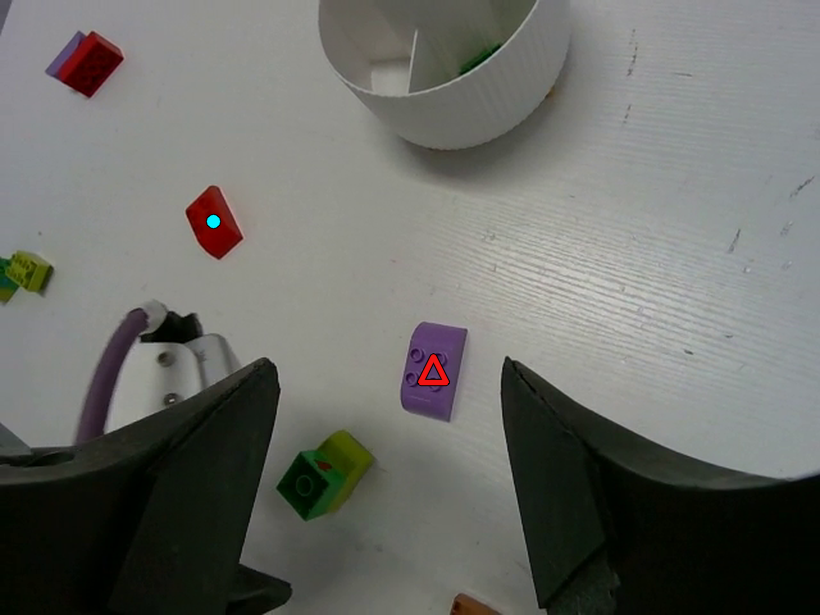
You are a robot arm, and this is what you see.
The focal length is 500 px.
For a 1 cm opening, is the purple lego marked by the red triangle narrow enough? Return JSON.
{"estimate": false}
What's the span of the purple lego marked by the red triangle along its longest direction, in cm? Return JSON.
{"estimate_cm": 6.2}
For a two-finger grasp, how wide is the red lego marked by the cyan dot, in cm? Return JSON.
{"estimate_cm": 3.7}
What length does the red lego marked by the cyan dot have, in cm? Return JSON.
{"estimate_cm": 5.6}
